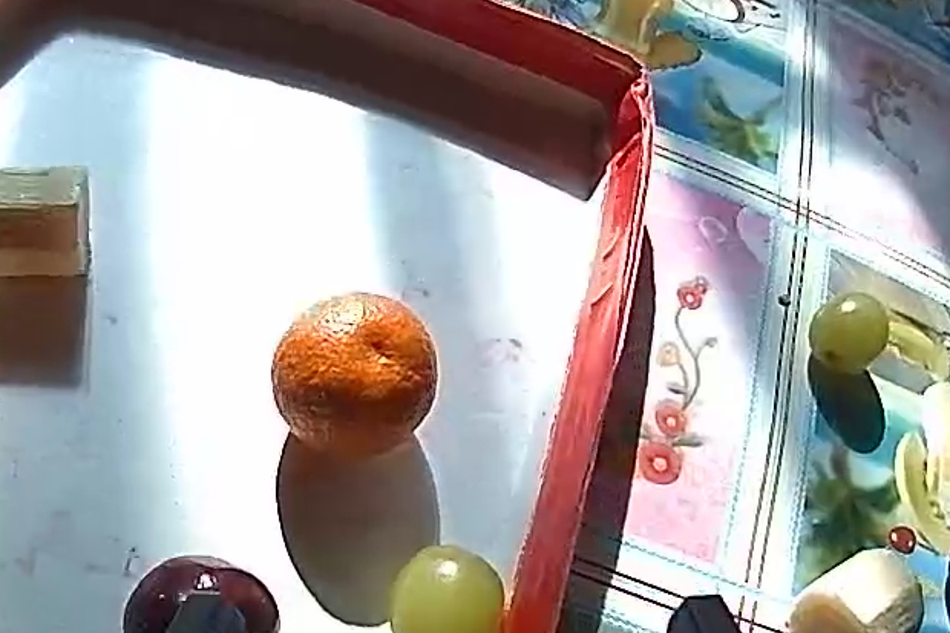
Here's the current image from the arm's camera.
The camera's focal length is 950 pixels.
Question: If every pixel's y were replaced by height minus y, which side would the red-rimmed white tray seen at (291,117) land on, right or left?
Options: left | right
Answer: left

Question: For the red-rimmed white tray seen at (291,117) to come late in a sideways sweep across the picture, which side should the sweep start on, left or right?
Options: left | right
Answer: right

